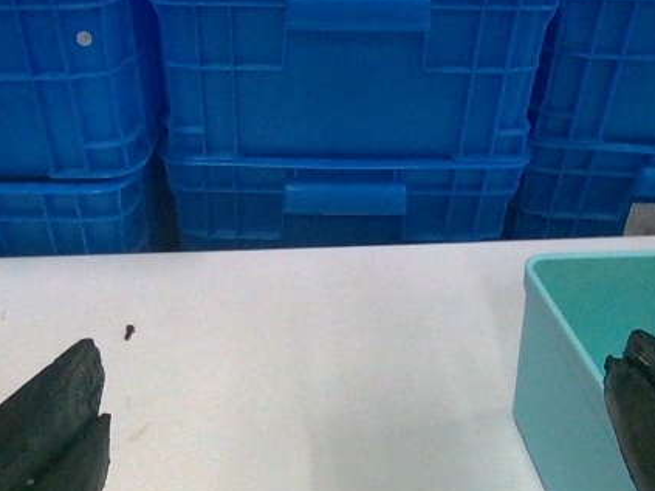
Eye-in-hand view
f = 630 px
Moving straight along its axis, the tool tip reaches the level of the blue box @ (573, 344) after 11.9cm.
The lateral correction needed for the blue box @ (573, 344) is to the right.
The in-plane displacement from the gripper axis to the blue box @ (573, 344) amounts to 10.3cm to the right and 11.1cm down.
